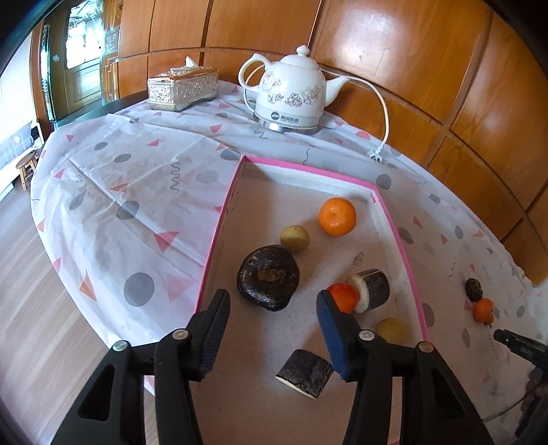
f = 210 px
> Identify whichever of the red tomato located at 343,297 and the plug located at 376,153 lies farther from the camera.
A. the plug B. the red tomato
A
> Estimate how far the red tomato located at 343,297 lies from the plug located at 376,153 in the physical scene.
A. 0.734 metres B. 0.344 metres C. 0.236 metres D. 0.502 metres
B
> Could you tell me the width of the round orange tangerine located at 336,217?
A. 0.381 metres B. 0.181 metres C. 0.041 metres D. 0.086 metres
C
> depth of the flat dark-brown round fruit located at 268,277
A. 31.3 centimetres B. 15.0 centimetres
B
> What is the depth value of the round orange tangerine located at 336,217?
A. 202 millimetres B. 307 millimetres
A
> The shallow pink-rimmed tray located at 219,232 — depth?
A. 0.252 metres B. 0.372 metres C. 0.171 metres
C
